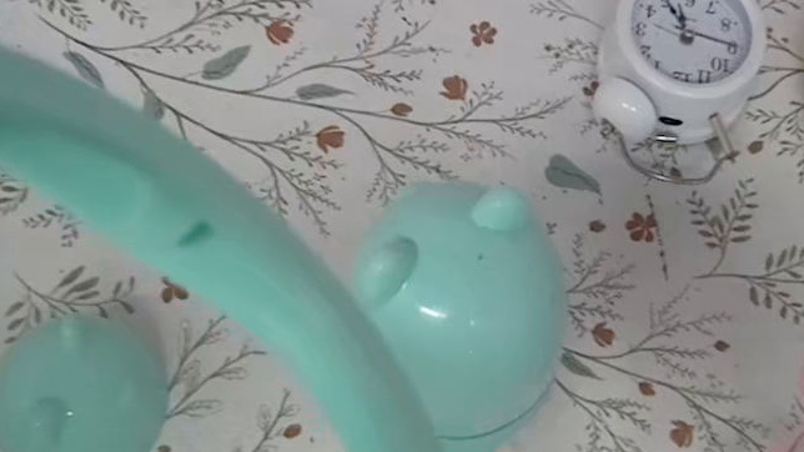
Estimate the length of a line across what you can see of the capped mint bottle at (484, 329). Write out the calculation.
Actual span ≈ 7.4 cm
Opposite edges: (408, 186), (530, 413)
Span in pixels = √((530 - 408)² + (413 - 186)²) = 258 px
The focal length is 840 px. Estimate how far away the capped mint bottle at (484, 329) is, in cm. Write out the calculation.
Distance from the camera = focal length · actual span / span in pixels = 840 · 7.4 / 258 = 24.1 cm
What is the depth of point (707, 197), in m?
0.457
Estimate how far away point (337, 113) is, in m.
0.469
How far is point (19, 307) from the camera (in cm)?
40.7
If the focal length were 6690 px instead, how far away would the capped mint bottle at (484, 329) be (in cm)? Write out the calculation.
Distance from the camera = focal length · actual span / span in pixels = 6690 · 7.4 / 258 = 191.9 cm
